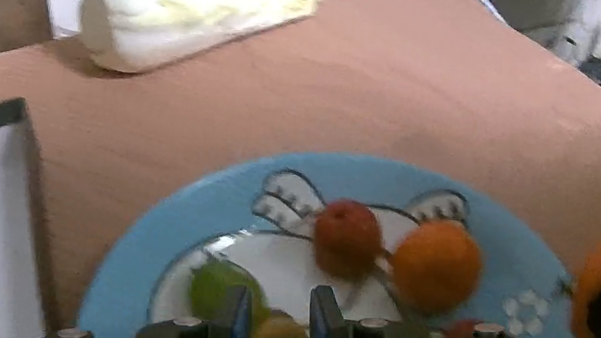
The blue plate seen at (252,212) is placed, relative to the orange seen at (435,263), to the left in this shot.
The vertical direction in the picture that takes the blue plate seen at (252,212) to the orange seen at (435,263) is down.
